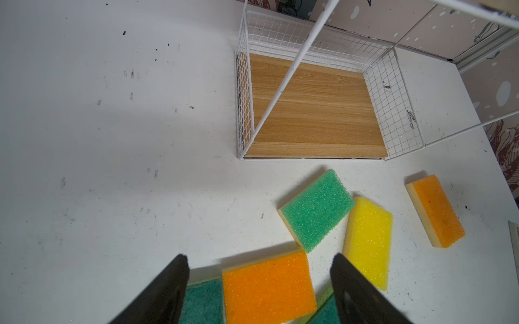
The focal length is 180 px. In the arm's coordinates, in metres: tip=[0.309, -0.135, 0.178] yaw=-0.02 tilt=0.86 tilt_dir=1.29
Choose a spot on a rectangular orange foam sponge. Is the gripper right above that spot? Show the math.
Rectangular orange foam sponge: pixel (269, 295)
Going straight down, the gripper lands at: (221, 243)
Offset right in the image ≈ 0.061 m
Offset up in the image ≈ -0.056 m
Image right, in the arm's axes = (cos(yaw), sin(yaw)) = (cos(-0.02), sin(-0.02)) = (1.000, -0.020)
Image up, in the arm's axes = (-sin(yaw), cos(yaw)) = (0.020, 1.000)
Move = offset right × image right + offset up × image up = 0.061 × (1.000, -0.020) + (-0.056) × (0.020, 1.000) = (0.060, -0.057) m
Target = tip + move = (0.309, -0.135) + (0.060, -0.057) = (0.369, -0.192) m
Length of the move = √(0.060² + (-0.057)²) = 0.083 m
Lined up (within 0.02 m)? 0.083 ≥ 0.02, so no
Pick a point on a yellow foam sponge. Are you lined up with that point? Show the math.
Yellow foam sponge: pixel (366, 251)
Going straight down, the gripper lands at: (221, 243)
Offset right in the image ≈ 0.220 m
Offset up in the image ≈ -0.015 m
Image right, in the arm's axes = (cos(yaw), sin(yaw)) = (cos(-0.02), sin(-0.02)) = (1.000, -0.020)
Image up, in the arm's axes = (-sin(yaw), cos(yaw)) = (0.020, 1.000)
Move = offset right × image right + offset up × image up = 0.220 × (1.000, -0.020) + (-0.015) × (0.020, 1.000) = (0.220, -0.019) m
Target = tip + move = (0.309, -0.135) + (0.220, -0.019) = (0.529, -0.154) m
Length of the move = √(0.220² + (-0.019)²) = 0.221 m
Lined up (within 0.02 m)? 0.221 ≥ 0.02, so no
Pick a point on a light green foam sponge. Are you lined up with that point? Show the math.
Light green foam sponge: pixel (316, 211)
Going straight down, the gripper lands at: (221, 243)
Offset right in the image ≈ 0.138 m
Offset up in the image ≈ 0.041 m
Image right, in the arm's axes = (cos(yaw), sin(yaw)) = (cos(-0.02), sin(-0.02)) = (1.000, -0.020)
Image up, in the arm's axes = (-sin(yaw), cos(yaw)) = (0.020, 1.000)
Move = offset right × image right + offset up × image up = 0.138 × (1.000, -0.020) + 0.041 × (0.020, 1.000) = (0.139, 0.038) m
Target = tip + move = (0.309, -0.135) + (0.139, 0.038) = (0.448, -0.097) m
Length of the move = √(0.139² + 0.038²) = 0.144 m
Lined up (within 0.02 m)? 0.144 ≥ 0.02, so no
